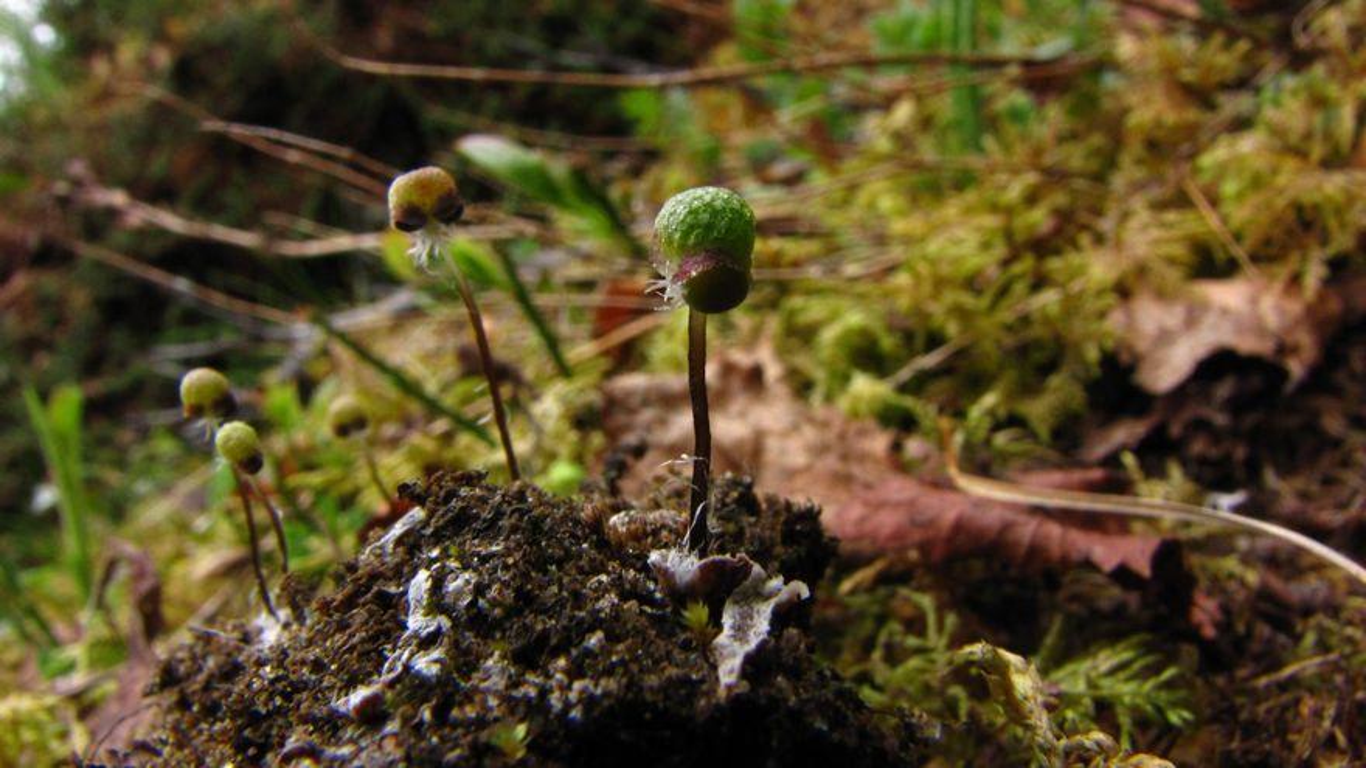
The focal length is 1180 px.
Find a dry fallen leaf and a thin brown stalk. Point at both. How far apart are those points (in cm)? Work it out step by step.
Dry fallen leaf: at (851, 473), depth ≈ 6.6 cm
Thin brown stalk: at (697, 430), depth ≈ 4.6 cm
Gap across the image ≈ 0.9 cm
Depth gap = 6.6 - 4.6 = 2.0 cm
Distance = √(gap across the image² + depth gap²) = √(0.9² + 2.0²) = 2.2 cm
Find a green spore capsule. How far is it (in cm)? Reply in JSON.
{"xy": [705, 249], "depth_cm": 4.2}
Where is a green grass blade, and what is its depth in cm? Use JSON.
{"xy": [65, 475], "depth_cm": 9.2}
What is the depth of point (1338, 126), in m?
0.078
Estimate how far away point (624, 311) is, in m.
0.092
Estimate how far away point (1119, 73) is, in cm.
9.8
